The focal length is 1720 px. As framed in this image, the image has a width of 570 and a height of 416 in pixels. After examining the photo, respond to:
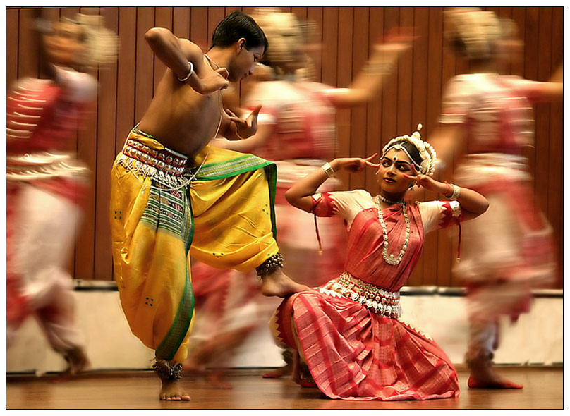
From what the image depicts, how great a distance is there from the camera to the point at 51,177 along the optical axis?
7695 millimetres

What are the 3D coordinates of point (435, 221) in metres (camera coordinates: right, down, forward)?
(0.61, 0.06, 7.00)

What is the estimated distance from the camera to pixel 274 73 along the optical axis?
8219 millimetres

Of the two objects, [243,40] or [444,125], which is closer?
[243,40]

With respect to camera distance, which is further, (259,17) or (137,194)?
(259,17)

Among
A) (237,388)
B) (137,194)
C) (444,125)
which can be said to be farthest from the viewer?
(444,125)

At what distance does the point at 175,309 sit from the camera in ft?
19.9

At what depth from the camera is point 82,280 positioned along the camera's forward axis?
8.90 m

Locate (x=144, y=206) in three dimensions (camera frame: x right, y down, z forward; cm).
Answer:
(-50, 0, 608)

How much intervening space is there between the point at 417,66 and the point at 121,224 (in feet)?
13.7

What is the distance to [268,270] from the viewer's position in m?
6.43

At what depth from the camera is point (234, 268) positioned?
6500 mm

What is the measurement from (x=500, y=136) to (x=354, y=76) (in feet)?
6.22

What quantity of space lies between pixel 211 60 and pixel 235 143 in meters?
1.82

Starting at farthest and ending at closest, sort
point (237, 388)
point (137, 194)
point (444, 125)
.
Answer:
1. point (444, 125)
2. point (237, 388)
3. point (137, 194)

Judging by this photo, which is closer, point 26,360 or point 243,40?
point 243,40

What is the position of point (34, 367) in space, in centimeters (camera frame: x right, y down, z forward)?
(-120, 77, 826)

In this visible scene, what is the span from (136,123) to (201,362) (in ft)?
5.83

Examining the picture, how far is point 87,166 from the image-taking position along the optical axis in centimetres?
904

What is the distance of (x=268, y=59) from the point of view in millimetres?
8195

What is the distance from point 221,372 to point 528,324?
2.59 meters

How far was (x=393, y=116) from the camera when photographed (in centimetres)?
998

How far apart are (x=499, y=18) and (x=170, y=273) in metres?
3.54
